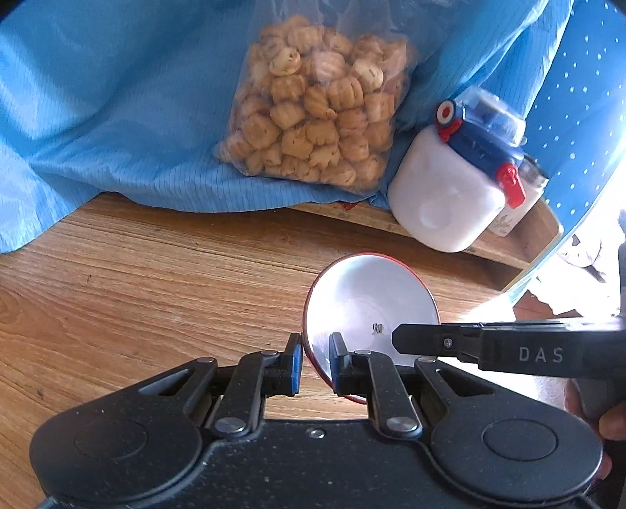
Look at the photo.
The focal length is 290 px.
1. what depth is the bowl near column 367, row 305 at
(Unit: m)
0.180m
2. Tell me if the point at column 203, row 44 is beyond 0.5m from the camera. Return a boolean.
false
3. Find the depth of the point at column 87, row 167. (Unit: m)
0.227m
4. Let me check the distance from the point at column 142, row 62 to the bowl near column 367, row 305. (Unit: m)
0.321m
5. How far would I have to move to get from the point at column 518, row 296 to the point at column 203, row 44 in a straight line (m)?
0.663m
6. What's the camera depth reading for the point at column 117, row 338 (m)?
0.205m
